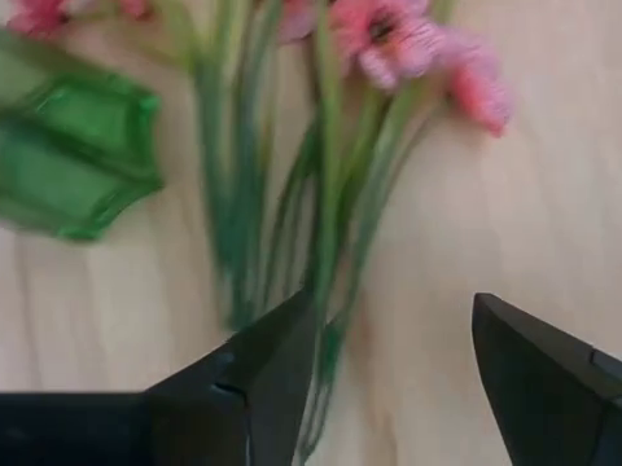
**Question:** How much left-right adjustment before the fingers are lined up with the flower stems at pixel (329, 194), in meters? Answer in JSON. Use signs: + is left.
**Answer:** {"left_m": 0.020}

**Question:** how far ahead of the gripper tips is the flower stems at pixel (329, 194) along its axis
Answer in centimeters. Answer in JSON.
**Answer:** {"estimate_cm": 3.8}

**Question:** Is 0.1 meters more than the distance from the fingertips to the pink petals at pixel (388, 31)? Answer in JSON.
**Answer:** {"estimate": true}

